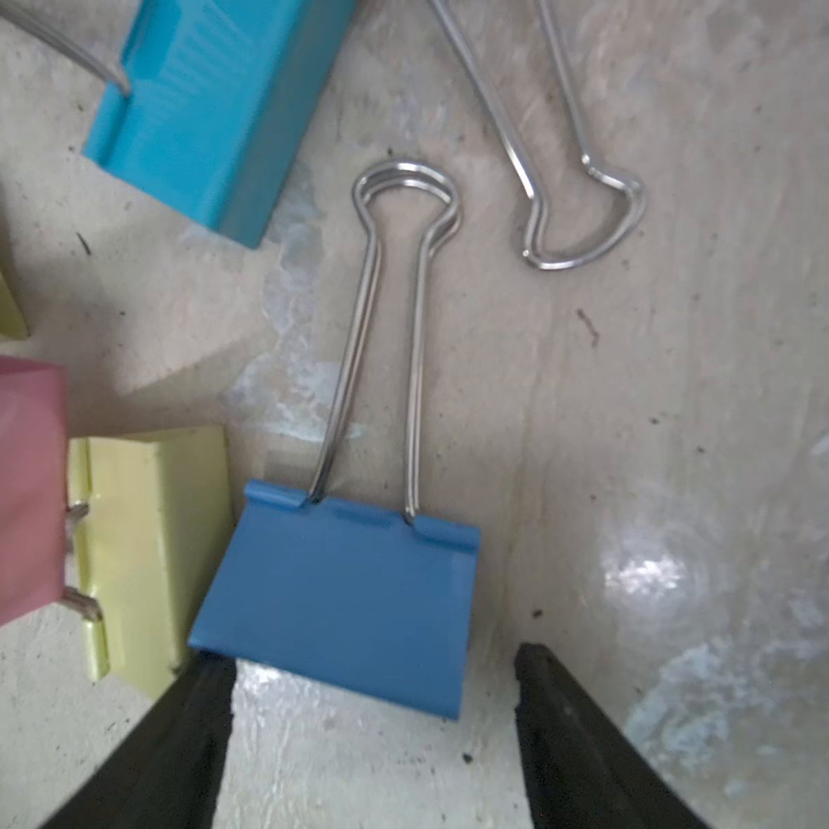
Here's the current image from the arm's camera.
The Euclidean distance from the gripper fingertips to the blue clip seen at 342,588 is 20 millimetres.
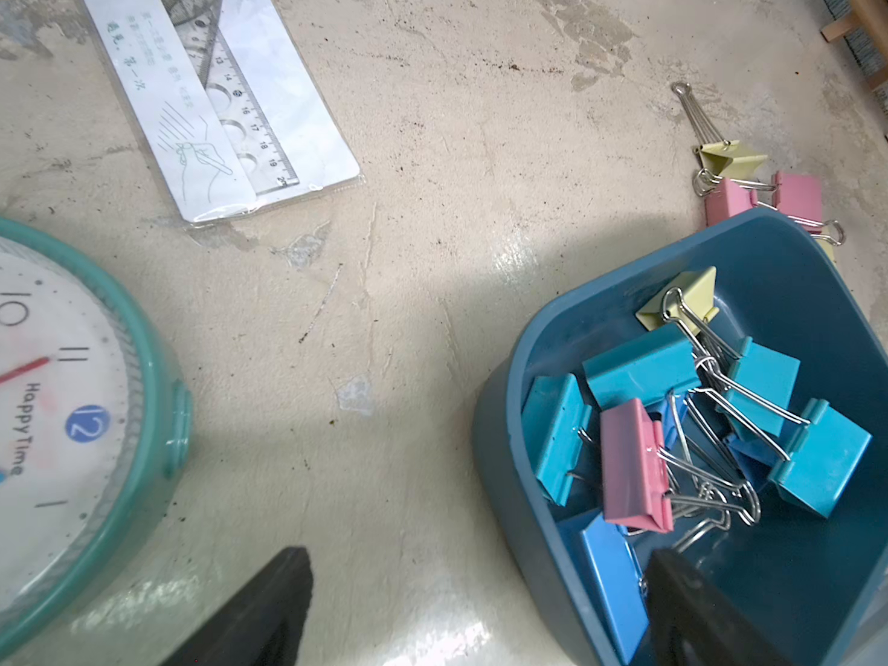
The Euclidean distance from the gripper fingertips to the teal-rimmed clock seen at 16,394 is 134 millimetres.
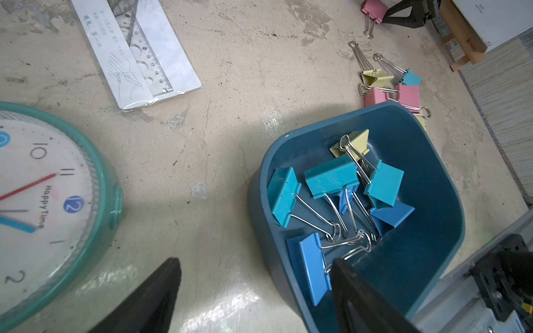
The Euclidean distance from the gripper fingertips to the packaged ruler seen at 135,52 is 207 millimetres.
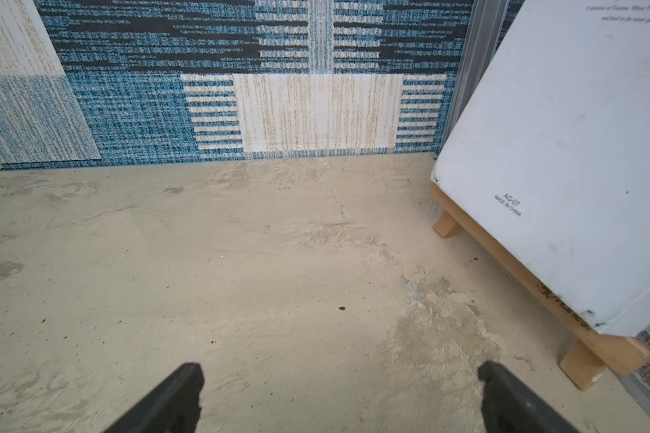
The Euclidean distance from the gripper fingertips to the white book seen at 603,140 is 203 millimetres.
